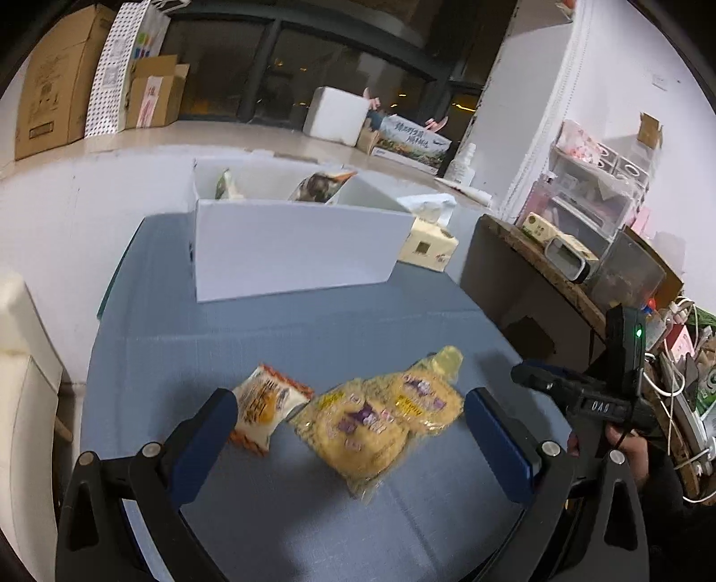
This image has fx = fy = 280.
Identify whichever of the spot at pixel (549, 279) and the spot at pixel (362, 103) lies farther from the camera. Reply in plain English.

It's the spot at pixel (362, 103).

Say how far the spot at pixel (464, 500) is from the spot at pixel (344, 380). Answer in millimeters. Roughly is fine. Reply in plain English.

They're about 170 mm apart.

How far off is the spot at pixel (344, 380) from whoever took this picture in millimeters? Roughly is fine. Reply in plain English.

265 mm, roughly.

The spot at pixel (464, 500): less than 420 mm from camera? (Y/N)

Y

How far is the spot at pixel (406, 234) from where the picture was taken in millimeters? Roughly is fine. Reply in plain English.

It's 380 mm away.

how far away is the spot at pixel (524, 212) from the camera in this shot
Answer in millimeters. Roughly is fine. Reply in plain English.

Approximately 764 mm.

distance from camera to the spot at pixel (283, 441) in millimeters? Roughly is fine. Reply in plain English.

I'd say 197 mm.

